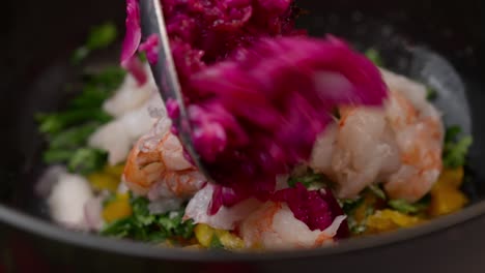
How far apart, point to point, are the spot at (363,125) and the yellow pepper piece at (390,220)?
Answer: approximately 3.8 cm
Distance, the diced yellow chili at (220,234) to the cooked shrimp at (384,145)?
Answer: approximately 7.0 cm
How far does the diced yellow chili at (220,234) lie from the point of view of this shot?
Answer: approximately 36.8 cm
